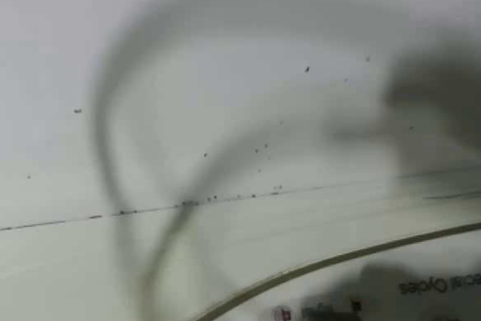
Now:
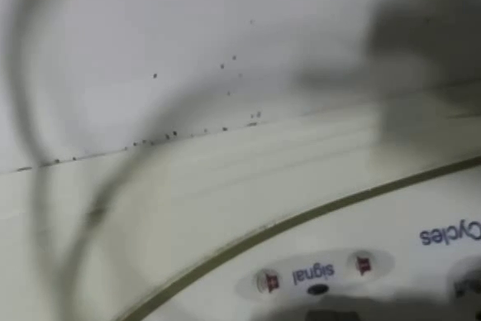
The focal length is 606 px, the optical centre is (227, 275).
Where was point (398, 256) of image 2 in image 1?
[382, 301]
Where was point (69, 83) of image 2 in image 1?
[141, 156]
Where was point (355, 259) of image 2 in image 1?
[350, 302]
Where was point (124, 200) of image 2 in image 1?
[173, 246]
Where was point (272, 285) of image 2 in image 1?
[286, 318]
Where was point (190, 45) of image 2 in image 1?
[235, 134]
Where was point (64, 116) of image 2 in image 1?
[134, 179]
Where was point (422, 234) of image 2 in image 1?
[401, 286]
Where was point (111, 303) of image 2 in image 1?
out of view
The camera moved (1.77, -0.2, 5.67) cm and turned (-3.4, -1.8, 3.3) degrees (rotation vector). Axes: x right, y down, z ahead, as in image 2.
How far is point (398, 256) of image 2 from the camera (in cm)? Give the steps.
Match in image 1: (382, 301)
Lens distortion: small
Without the rotation = (382, 301) rotated by (3.4, 1.8, -3.3) degrees = (403, 256)
Disparity in x = 403 − 398 = 5 px, too small to triangulate
Depth ≈ 18.2 cm
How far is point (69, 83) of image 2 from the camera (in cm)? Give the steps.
Match in image 1: (141, 156)
Lens distortion: small
Without the rotation = (141, 156) rotated by (3.4, 1.8, -3.3) degrees = (152, 123)
Disparity in x = 152 − 69 = 83 px
Pixels from centre = 152 − 227 = -75 px
Depth = (focal length × move right − pixels from centre × move ahead) / disparity = (606 × 1.77 − (-75) × 5.67) / 83 = (1072.62 − (-425.25)) / 83 = 1497.87 / 83 = 18.0 cm
